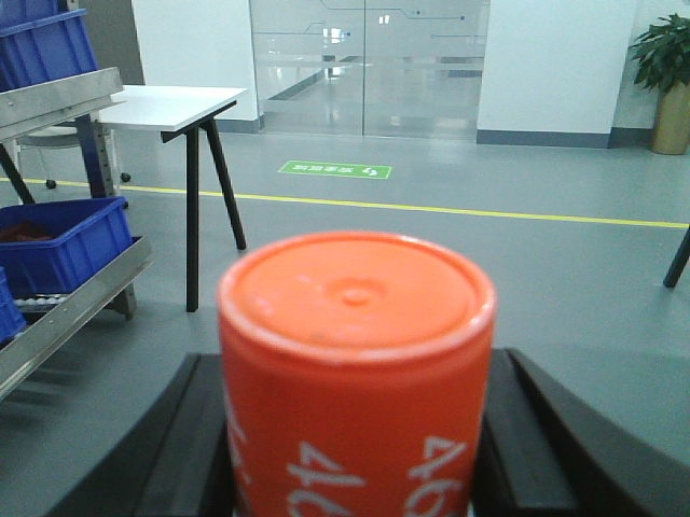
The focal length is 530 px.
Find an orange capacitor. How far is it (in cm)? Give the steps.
Location: (358, 333)
Endpoints: (224, 374), (487, 374)
Span in the image = 487 - 224 = 263 px
Real span: about 3.9 cm
Distance = focal length * real span / span in the image = 530 * 3.9 / 263 = 7.9 cm
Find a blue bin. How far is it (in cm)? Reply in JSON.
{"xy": [46, 49], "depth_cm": 130.6}
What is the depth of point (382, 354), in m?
0.07
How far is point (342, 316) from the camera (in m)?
0.08
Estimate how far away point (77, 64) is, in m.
1.41
